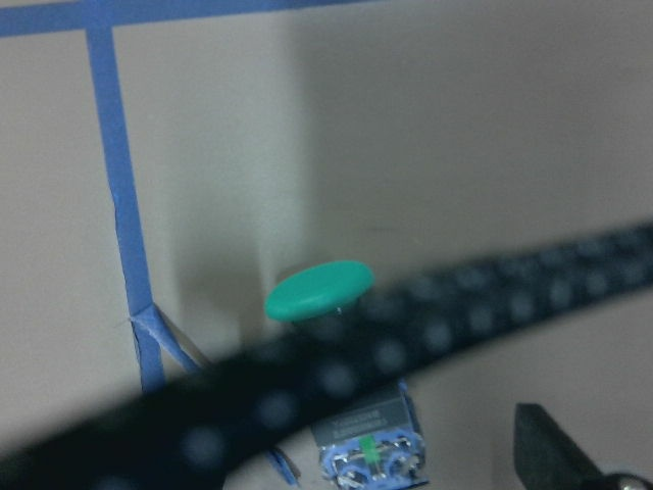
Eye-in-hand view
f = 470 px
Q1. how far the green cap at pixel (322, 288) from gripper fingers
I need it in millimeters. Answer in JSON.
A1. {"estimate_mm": 46}

